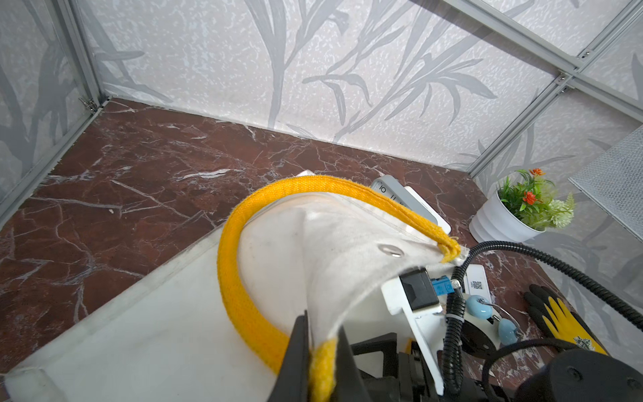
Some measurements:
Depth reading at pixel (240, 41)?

Around 49.4 centimeters.

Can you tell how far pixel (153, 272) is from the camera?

Around 30.0 centimeters.

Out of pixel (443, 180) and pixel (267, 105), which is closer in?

Pixel (267, 105).

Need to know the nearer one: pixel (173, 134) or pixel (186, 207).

Pixel (186, 207).

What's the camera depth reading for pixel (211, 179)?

Around 44.1 centimeters.

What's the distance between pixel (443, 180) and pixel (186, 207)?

Around 76.1 centimeters.

